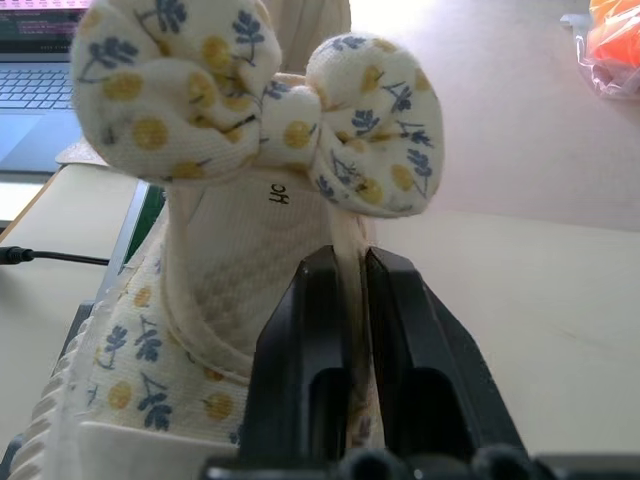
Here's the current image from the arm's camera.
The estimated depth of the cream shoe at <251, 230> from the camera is 12 cm.
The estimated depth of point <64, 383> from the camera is 10 cm.
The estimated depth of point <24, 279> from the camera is 22 cm.
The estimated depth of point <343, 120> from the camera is 7 cm.
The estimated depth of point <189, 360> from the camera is 10 cm.
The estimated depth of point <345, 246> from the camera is 9 cm.
